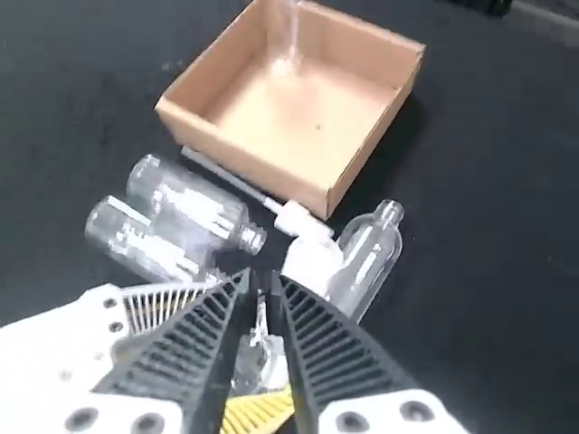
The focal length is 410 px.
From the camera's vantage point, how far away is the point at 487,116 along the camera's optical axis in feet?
1.058

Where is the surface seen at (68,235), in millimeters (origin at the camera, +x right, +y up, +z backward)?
(-167, -19, -319)

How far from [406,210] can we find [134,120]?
9.30 inches

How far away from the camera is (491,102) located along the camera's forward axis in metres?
0.326

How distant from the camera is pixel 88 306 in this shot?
0.518ft

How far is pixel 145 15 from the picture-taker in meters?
0.395

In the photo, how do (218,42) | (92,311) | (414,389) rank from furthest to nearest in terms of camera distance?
(218,42), (92,311), (414,389)

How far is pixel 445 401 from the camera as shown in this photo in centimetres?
25.7

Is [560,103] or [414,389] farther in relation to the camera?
[560,103]

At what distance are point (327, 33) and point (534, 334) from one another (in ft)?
0.865

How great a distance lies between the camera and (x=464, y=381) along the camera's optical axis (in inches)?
10.24

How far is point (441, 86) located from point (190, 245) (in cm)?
23.6

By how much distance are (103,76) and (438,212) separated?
31.0 cm

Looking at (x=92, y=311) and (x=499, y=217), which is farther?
(x=499, y=217)

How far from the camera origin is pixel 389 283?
0.285 meters

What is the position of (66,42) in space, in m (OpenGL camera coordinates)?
(-0.207, 0.162, -0.392)

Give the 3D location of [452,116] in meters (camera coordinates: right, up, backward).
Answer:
(0.134, 0.075, -0.325)

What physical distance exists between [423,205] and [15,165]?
33.3cm

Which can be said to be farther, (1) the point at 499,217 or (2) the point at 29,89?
(2) the point at 29,89

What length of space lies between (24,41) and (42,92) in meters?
0.071

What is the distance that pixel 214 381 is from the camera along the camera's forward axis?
0.092 meters

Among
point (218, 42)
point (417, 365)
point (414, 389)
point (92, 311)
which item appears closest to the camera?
point (414, 389)

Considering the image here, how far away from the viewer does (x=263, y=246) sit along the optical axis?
0.992 ft
